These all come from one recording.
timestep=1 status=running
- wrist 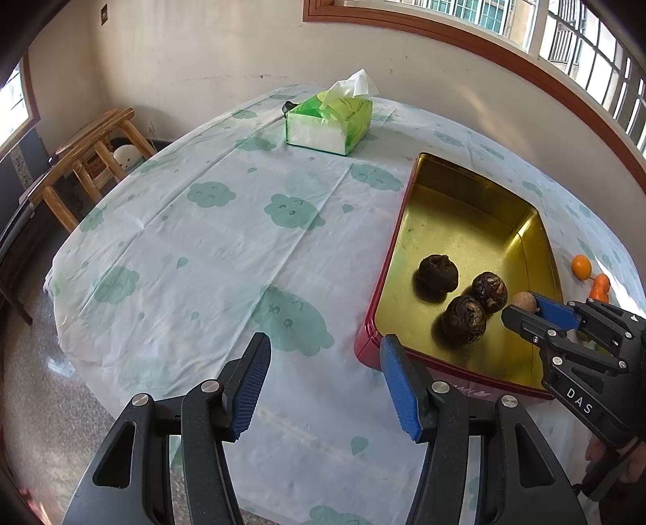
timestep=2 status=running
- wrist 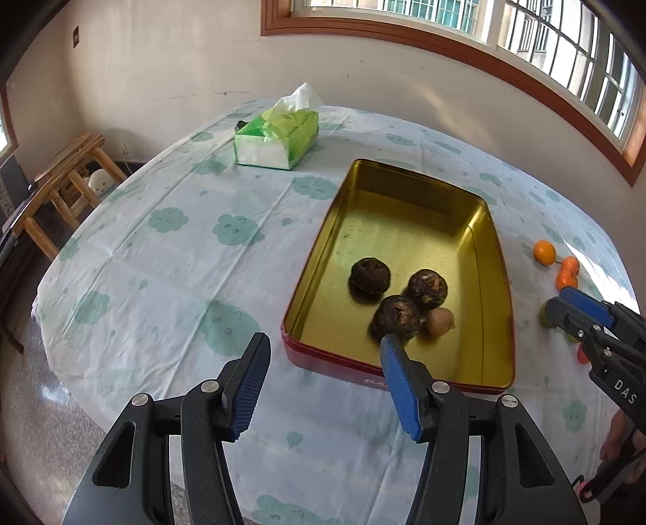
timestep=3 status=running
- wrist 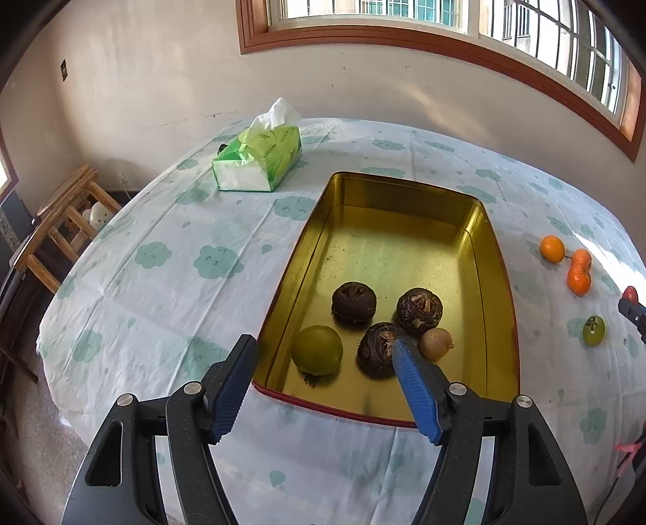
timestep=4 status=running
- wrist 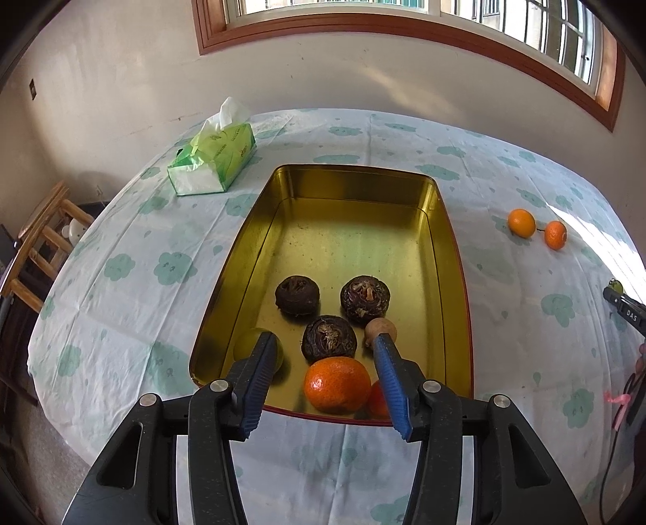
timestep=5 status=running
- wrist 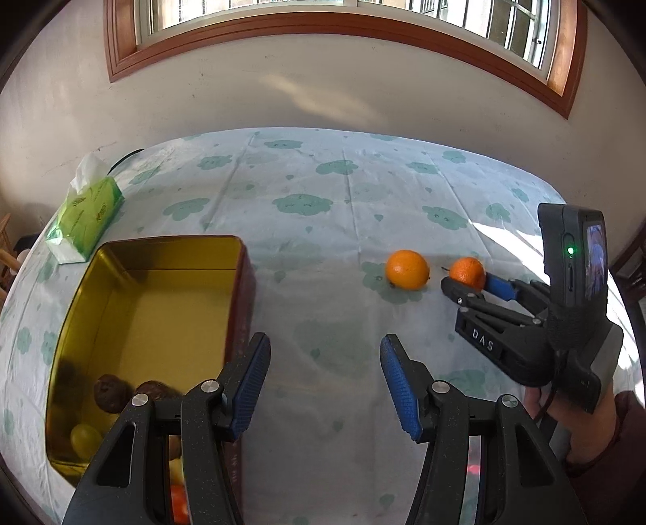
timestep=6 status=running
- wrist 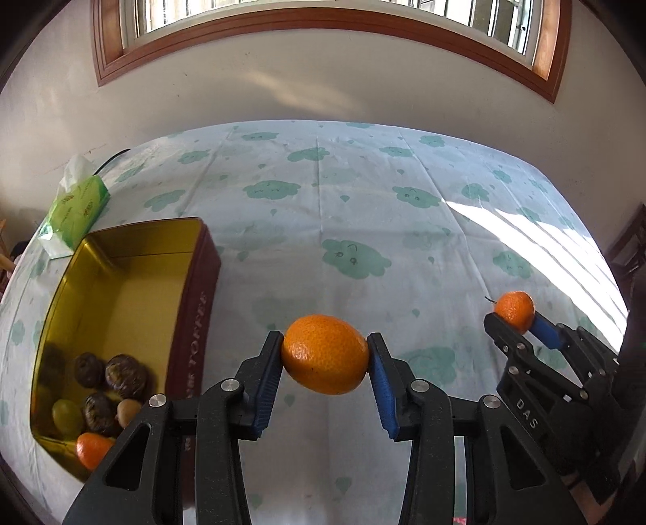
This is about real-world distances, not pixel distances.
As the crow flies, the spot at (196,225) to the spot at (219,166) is 19 centimeters.
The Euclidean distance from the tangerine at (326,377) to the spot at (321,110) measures 70 centimeters.
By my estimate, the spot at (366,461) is 13 centimeters from the camera.
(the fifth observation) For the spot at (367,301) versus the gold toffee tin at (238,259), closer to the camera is the gold toffee tin at (238,259).
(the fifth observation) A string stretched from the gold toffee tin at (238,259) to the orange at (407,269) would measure 14 centimeters.
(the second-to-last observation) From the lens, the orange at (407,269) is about 21 centimeters away.
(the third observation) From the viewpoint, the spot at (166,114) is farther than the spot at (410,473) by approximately 71 centimeters.
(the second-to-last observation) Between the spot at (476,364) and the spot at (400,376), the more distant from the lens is the spot at (476,364).
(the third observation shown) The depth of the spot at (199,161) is 42 centimeters.
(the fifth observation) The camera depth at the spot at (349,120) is 59 centimeters.
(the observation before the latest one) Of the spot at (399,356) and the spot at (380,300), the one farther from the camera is the spot at (380,300).
